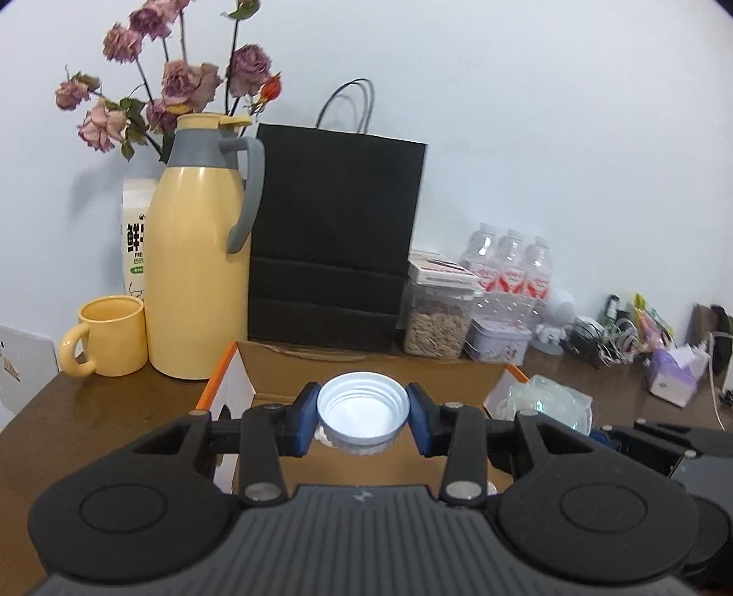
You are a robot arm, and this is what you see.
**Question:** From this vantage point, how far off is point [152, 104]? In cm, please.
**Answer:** 37.6

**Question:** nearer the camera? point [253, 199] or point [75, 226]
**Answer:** point [253, 199]

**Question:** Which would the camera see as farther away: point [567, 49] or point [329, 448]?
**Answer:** point [567, 49]

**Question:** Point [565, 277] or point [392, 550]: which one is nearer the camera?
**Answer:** point [392, 550]

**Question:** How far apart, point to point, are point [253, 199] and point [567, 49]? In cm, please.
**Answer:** 72.7

